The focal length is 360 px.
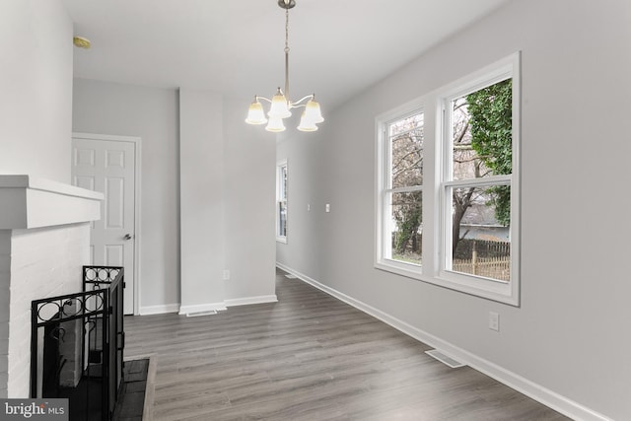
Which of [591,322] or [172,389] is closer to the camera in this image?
[591,322]

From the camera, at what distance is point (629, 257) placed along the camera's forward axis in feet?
6.15

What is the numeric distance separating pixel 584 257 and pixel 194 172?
3.83 m

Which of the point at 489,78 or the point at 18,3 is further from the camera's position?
the point at 489,78

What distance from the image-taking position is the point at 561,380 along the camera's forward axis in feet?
7.19

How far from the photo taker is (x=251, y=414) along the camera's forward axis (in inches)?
84.5

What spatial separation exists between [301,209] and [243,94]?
2.46 meters

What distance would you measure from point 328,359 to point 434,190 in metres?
1.71

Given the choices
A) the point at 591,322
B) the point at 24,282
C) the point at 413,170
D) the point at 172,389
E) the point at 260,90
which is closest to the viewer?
the point at 24,282

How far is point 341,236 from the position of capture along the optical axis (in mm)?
4965

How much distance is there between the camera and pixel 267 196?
4.87 metres

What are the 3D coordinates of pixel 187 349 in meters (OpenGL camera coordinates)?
(-1.11, -1.21, -3.15)

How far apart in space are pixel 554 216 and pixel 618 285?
0.50 meters

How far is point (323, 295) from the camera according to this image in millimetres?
5180

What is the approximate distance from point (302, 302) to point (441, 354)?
6.99 ft

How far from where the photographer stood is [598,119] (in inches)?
79.4

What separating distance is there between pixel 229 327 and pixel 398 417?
2.13 meters

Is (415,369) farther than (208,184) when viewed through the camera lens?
No

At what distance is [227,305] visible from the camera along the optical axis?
463 centimetres

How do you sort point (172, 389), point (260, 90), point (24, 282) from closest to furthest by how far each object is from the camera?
point (24, 282) → point (172, 389) → point (260, 90)

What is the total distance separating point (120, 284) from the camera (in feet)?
7.61

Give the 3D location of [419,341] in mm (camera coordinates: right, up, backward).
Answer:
(956, -1205, -3338)

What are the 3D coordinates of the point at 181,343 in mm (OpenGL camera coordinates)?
(-1210, -1206, -3291)
